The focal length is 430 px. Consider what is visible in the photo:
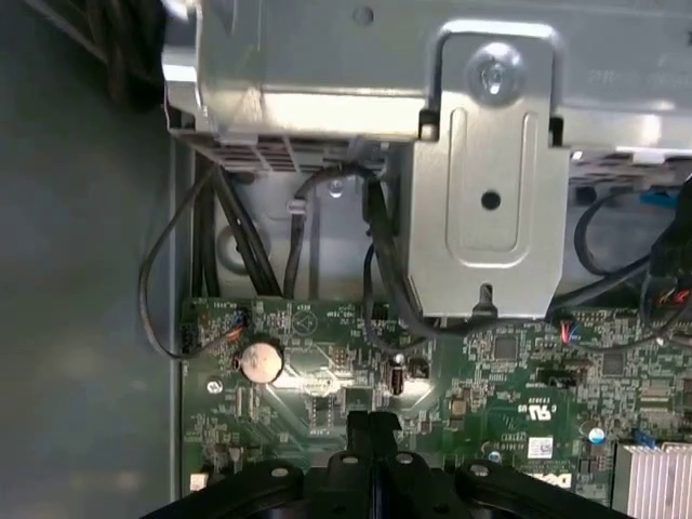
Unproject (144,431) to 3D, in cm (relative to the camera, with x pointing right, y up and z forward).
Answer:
(-8.3, -6.9, 17.7)

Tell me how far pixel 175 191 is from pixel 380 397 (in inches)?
5.56

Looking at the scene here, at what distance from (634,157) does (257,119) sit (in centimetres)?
12.1

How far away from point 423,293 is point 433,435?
122 mm

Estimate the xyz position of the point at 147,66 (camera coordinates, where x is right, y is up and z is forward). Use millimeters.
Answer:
(-56, 57, 120)

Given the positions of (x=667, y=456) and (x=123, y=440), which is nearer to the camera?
(x=123, y=440)

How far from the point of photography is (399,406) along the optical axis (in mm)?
219

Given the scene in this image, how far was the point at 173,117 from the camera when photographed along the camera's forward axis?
0.128 meters

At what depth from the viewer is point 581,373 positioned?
22.1 centimetres

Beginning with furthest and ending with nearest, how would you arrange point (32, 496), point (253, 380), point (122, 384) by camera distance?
point (253, 380) → point (122, 384) → point (32, 496)

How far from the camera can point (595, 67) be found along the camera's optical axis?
0.129 meters

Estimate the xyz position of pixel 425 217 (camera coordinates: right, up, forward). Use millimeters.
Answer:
(24, 14, 129)

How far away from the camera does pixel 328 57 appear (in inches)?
4.92

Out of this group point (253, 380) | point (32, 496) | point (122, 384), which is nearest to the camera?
point (32, 496)

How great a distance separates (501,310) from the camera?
0.132 meters

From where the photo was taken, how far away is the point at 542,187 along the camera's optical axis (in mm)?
130

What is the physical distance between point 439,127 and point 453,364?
0.132 m

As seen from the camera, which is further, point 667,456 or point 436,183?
point 667,456

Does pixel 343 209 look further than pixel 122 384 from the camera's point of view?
Yes

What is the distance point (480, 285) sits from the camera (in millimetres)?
131

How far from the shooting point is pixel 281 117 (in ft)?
0.417

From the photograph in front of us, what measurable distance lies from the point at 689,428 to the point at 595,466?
0.055 metres

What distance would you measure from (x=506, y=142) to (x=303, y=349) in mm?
136
